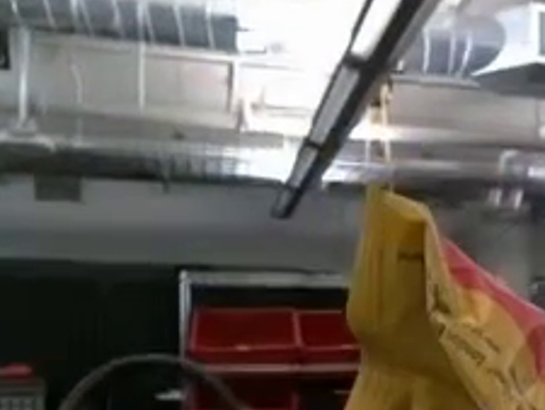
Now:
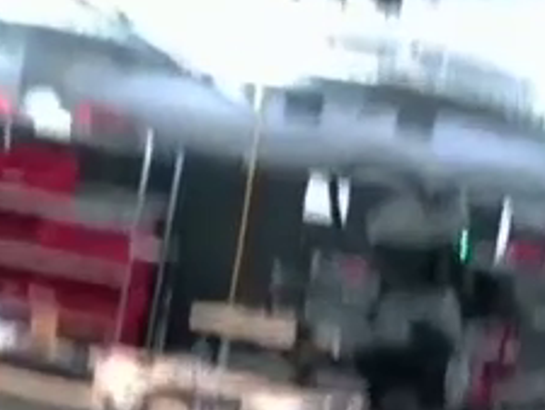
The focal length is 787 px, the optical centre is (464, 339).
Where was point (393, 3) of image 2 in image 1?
[0, 58]
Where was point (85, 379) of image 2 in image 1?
out of view
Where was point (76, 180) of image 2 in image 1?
out of view
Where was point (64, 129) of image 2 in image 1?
out of view
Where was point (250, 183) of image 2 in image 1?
out of view
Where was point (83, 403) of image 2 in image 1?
out of view
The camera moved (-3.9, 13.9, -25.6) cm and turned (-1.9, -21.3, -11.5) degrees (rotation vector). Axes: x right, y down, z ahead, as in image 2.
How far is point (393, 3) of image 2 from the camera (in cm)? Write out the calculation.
Match in image 1: (0, 58)
Lens distortion: too large to triangulate
Depth: about 432.9 cm
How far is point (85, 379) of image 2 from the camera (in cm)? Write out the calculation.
Match in image 1: out of view, so can't triangulate
Depth: about 215.6 cm
